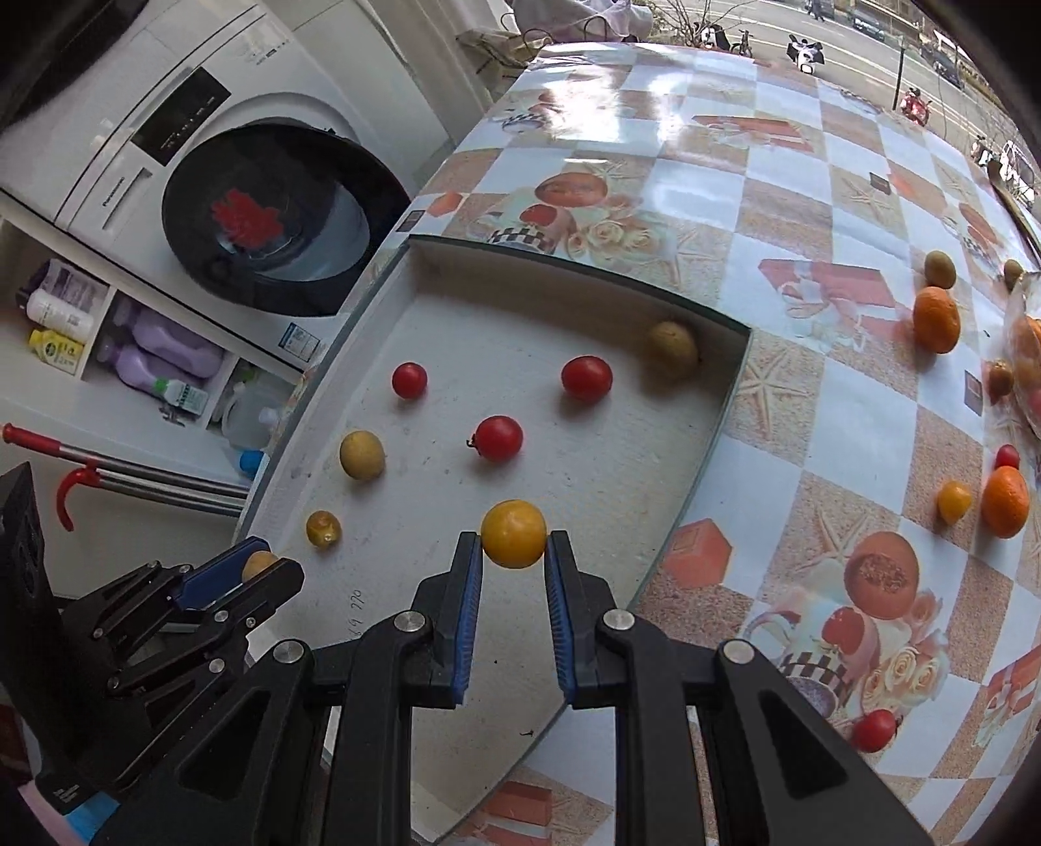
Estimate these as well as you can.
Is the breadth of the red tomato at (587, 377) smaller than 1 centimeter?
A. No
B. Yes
A. No
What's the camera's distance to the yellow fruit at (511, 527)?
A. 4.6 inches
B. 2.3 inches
A. 4.6 inches
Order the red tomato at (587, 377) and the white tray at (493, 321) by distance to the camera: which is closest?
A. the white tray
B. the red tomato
B. the red tomato
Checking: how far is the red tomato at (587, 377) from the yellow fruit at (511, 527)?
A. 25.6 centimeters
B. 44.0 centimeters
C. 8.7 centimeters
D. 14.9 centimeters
C. 8.7 centimeters
